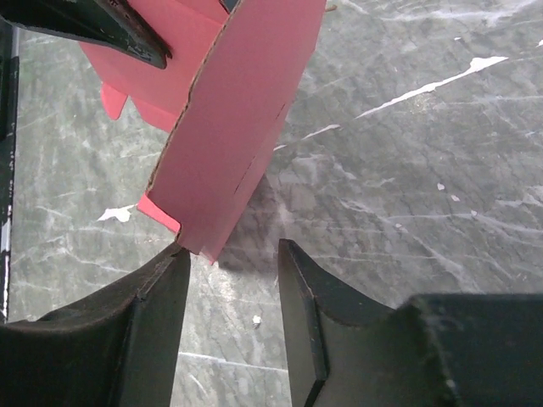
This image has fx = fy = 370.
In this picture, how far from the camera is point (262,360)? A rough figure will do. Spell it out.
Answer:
two hundred thirty-four millimetres
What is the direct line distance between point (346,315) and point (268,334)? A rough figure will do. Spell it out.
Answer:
one hundred seventy-nine millimetres
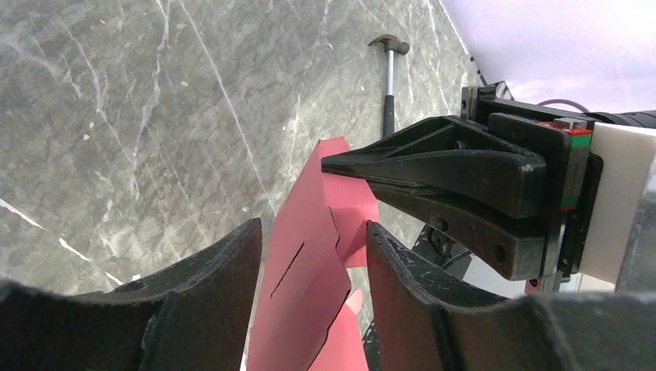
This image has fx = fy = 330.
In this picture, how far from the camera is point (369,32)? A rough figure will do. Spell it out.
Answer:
four hundred fifty-four millimetres
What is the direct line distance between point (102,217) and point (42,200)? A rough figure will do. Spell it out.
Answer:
forty millimetres
